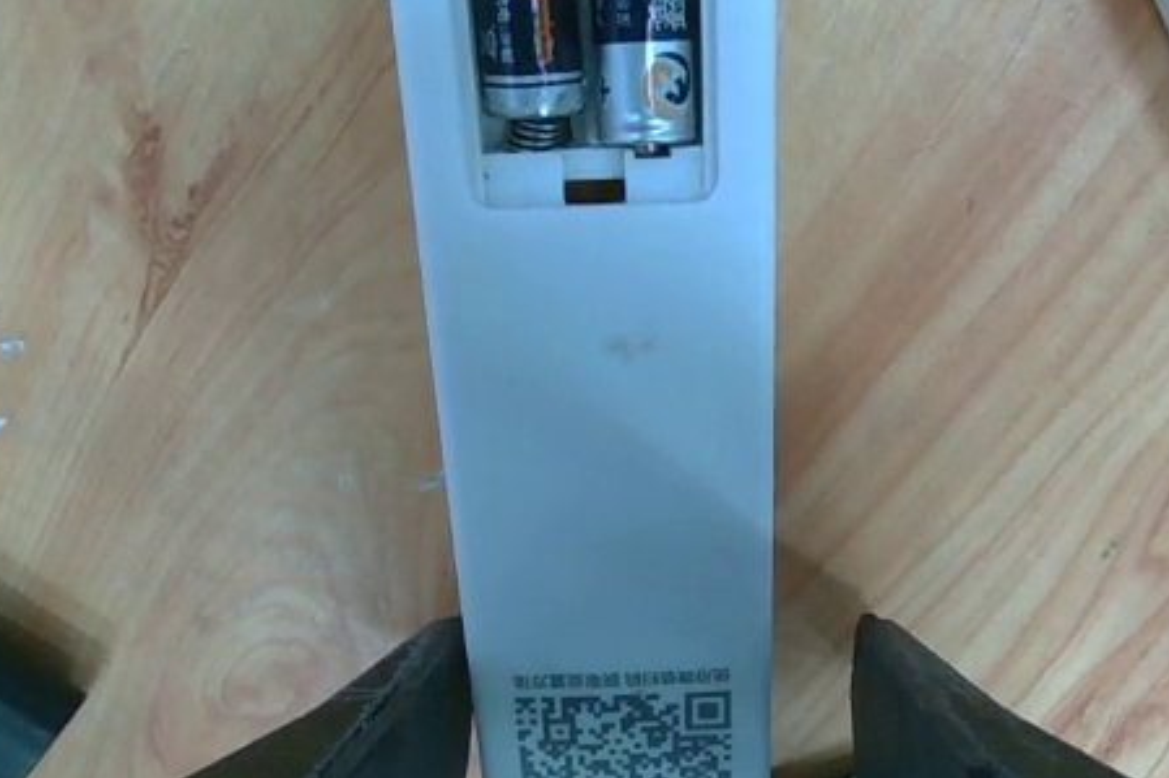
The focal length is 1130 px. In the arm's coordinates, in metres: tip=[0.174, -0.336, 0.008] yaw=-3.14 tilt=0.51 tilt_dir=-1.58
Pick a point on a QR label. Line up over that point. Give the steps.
QR label: at (620, 750)
Going straight down, the gripper lands at: (658, 633)
Error right in the image ≈ -0.004 m
Error up in the image ≈ -0.006 m
Image right, in the arm's axes = (cos(yaw), sin(yaw)) = (cos(-3.14), sin(-3.14)) = (-1.000, -0.002)
Image up, in the arm's axes = (-sin(yaw), cos(yaw)) = (0.002, -1.000)
Move = error right × image right + error up × image up = -0.004 × (-1.000, -0.002) + (-0.006) × (0.002, -1.000) = (0.004, 0.006) m
Target = tip + move = (0.174, -0.336) + (0.004, 0.006) = (0.178, -0.330) m
Distance to move = √(0.004² + 0.006²) = 0.007 m
Already lined up (within 0.02 m)? 0.007 < 0.02, so yes
